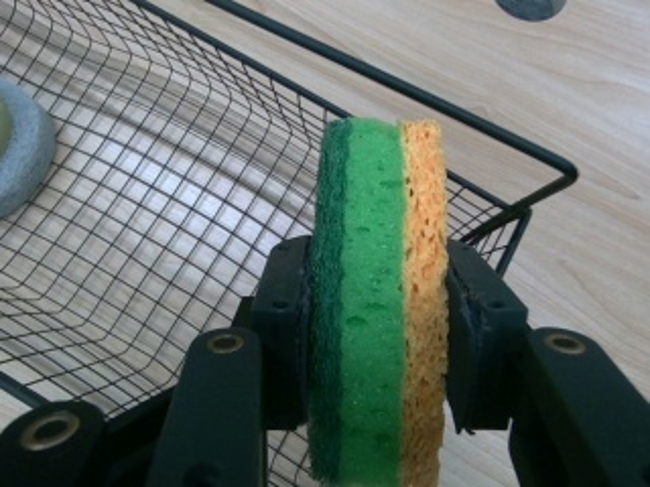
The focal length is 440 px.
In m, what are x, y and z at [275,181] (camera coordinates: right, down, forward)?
(-0.028, -0.034, 0.246)

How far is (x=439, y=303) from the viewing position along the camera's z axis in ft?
0.27

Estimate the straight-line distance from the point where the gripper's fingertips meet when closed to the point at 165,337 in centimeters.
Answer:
15.3

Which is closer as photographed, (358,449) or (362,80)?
(358,449)

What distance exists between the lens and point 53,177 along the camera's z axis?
0.25 metres

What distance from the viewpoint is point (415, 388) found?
0.08 meters

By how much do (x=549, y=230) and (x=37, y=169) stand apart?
0.28 meters

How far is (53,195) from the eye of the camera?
9.58 inches

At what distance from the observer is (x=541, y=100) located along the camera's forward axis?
261mm

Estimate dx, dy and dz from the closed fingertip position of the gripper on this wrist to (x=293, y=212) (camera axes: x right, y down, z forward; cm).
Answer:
(-2.8, -2.4, 13.0)

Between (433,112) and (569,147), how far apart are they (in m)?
0.08

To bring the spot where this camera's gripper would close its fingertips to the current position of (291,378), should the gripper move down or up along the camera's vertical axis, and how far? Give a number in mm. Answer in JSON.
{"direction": "down", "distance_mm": 17}

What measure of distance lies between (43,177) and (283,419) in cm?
22.6

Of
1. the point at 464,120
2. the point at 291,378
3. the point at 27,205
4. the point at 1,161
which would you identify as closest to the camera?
the point at 291,378

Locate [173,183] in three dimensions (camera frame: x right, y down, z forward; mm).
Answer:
(-84, -33, 246)

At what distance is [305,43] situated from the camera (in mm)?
128

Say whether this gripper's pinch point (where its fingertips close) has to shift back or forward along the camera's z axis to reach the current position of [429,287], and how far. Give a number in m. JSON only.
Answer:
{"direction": "back", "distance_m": 0.029}

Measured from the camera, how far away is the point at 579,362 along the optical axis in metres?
0.07

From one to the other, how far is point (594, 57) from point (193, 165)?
0.25 meters

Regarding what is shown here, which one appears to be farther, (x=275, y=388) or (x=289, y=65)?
(x=289, y=65)

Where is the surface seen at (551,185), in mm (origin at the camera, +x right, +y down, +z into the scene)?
(70, -18, 135)

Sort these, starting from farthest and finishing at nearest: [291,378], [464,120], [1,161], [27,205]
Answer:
[27,205], [1,161], [464,120], [291,378]

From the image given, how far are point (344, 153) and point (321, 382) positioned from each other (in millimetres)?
45

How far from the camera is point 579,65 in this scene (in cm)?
26.7

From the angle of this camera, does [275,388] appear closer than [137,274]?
Yes

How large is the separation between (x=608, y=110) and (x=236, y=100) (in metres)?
0.22

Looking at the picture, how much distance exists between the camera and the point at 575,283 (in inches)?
9.28
